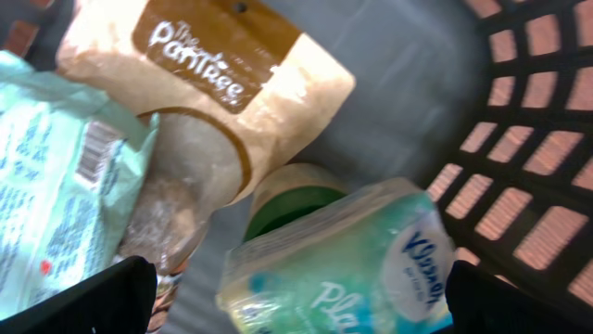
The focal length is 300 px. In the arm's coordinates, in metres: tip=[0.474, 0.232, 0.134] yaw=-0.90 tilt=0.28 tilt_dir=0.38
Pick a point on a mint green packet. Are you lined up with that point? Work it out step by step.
Mint green packet: pixel (343, 273)
Going straight down, the gripper lands at: (294, 274)
Error right in the image ≈ 0.015 m
Error up in the image ≈ 0.002 m
Image right, in the arm's axes = (cos(yaw), sin(yaw)) = (cos(-0.90), sin(-0.90)) = (0.622, -0.783)
Image up, in the arm's axes = (-sin(yaw), cos(yaw)) = (0.783, 0.622)
Move = error right × image right + error up × image up = 0.015 × (0.622, -0.783) + 0.002 × (0.783, 0.622) = (0.011, -0.011) m
Target = tip + move = (0.474, 0.232) + (0.011, -0.011) = (0.485, 0.221) m
Length of the move = √(0.011² + (-0.011)²) = 0.016 m
Lined up (within 0.02 m)? 0.016 < 0.02, so yes
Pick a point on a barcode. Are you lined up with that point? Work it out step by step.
Barcode: pixel (102, 135)
Going straight down, the gripper lands at: (294, 274)
Error right in the image ≈ -0.079 m
Error up in the image ≈ 0.040 m
Image right, in the arm's axes = (cos(yaw), sin(yaw)) = (cos(-0.90), sin(-0.90)) = (0.622, -0.783)
Image up, in the arm's axes = (-sin(yaw), cos(yaw)) = (0.783, 0.622)
Move = error right × image right + error up × image up = -0.079 × (0.622, -0.783) + 0.040 × (0.783, 0.622) = (-0.018, 0.087) m
Target = tip + move = (0.474, 0.232) + (-0.018, 0.087) = (0.456, 0.319) m
Length of the move = √((-0.018)² + 0.087²) = 0.089 m
Lined up (within 0.02 m)? 0.089 ≥ 0.02, so no
